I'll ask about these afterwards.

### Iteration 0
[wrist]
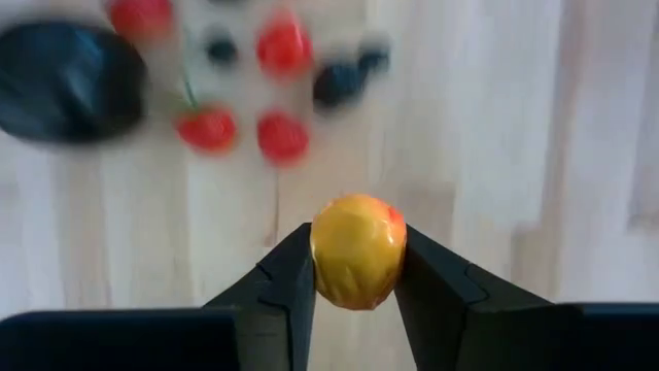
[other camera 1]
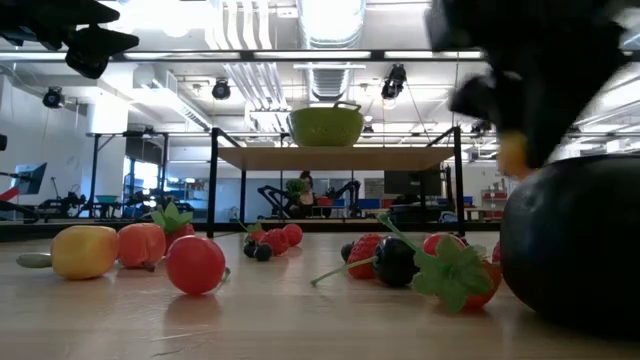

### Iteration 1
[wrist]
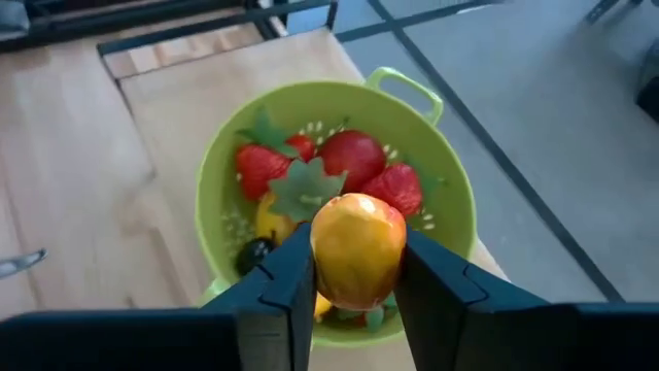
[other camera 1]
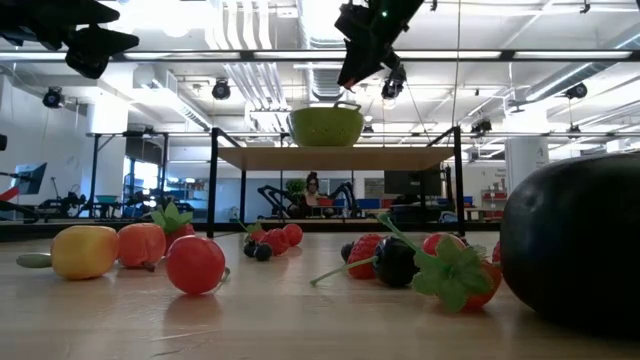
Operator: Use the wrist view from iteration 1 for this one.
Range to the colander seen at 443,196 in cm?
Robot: Approx. 20.2 cm
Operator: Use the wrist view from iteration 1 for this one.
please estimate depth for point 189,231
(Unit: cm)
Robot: Approx. 22.3 cm
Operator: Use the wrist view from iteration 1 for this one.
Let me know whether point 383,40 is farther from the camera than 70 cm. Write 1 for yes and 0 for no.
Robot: 1
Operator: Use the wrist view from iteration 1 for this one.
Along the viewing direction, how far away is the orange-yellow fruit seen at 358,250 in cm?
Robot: Approx. 8.7 cm
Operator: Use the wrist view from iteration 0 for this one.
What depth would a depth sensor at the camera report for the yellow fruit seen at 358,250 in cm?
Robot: Approx. 8.5 cm
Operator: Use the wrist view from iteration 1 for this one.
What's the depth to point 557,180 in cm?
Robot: Approx. 162.0 cm
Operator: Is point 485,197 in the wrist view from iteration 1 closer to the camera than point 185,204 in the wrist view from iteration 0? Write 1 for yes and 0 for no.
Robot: 0
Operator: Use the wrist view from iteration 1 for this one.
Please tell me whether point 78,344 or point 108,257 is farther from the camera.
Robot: Point 108,257
